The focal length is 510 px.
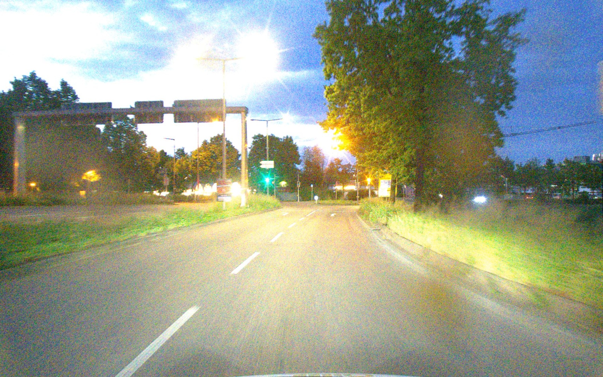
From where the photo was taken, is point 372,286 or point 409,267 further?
point 409,267

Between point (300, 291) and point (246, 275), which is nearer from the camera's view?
point (300, 291)

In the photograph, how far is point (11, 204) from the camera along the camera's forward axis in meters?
34.6

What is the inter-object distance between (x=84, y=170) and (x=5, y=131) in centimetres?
923

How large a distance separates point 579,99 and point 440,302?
10.1ft

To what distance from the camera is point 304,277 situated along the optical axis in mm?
8944

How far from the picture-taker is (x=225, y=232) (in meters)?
17.5

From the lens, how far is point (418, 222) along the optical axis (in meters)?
12.9

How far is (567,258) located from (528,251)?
2.50 feet

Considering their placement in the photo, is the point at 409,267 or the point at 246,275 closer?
the point at 246,275

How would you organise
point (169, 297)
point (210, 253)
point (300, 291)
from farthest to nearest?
1. point (210, 253)
2. point (300, 291)
3. point (169, 297)

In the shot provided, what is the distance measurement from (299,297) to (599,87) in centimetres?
458

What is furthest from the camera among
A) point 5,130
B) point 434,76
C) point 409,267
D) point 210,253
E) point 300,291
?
point 5,130

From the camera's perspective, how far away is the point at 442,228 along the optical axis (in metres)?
10.6

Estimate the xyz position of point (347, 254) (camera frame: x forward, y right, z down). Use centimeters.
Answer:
(1220, 100, 159)

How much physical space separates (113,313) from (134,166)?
6586cm

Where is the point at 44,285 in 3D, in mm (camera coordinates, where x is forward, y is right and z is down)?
(7651, -3947, 1437)

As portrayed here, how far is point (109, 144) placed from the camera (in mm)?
67228

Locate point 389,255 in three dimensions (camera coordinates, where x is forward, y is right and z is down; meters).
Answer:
(12.24, 2.00, 1.61)

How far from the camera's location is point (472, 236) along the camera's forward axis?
889 centimetres

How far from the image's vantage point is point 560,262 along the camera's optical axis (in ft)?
20.8

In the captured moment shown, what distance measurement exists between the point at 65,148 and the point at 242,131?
27644mm

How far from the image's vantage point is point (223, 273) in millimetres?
9257
